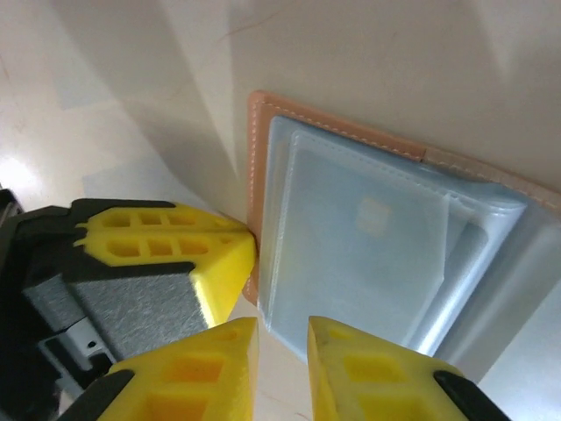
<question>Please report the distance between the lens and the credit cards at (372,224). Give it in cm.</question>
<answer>9.9 centimetres</answer>
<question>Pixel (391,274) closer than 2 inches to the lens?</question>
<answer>no</answer>
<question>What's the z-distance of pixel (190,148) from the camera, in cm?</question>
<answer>15.5 centimetres</answer>
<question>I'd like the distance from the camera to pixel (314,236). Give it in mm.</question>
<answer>117 millimetres</answer>
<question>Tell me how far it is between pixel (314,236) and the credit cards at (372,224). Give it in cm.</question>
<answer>2.4 centimetres</answer>
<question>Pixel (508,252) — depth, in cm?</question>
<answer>8.2 centimetres</answer>
